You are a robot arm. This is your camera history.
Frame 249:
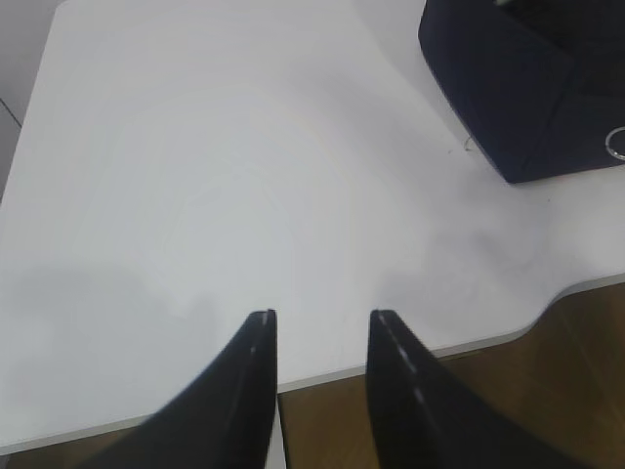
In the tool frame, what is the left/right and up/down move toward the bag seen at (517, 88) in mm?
Right 147 millimetres / up 34 millimetres.
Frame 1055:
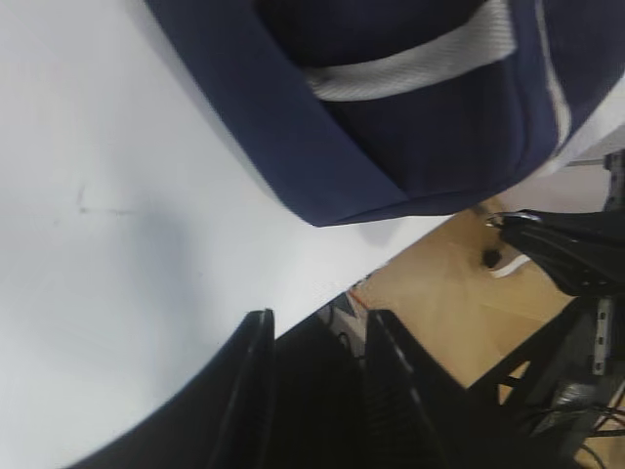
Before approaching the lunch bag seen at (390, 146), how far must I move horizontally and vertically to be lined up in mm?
Right 35 millimetres / up 21 millimetres.
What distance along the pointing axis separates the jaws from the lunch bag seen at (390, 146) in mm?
133 millimetres.
